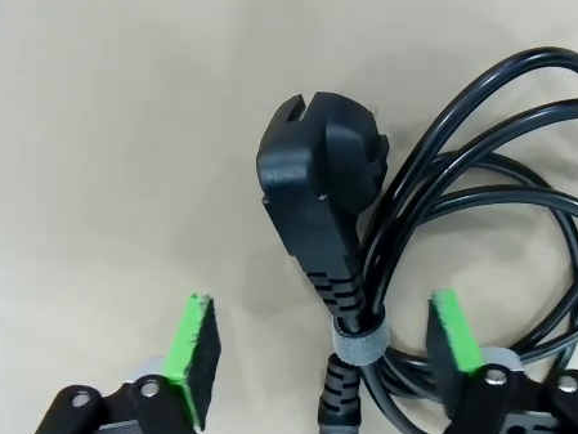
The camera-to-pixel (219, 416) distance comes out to 183 mm.
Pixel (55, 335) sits 174 mm from the camera.
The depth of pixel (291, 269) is 164 mm.
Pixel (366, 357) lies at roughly 147 mm from the camera.
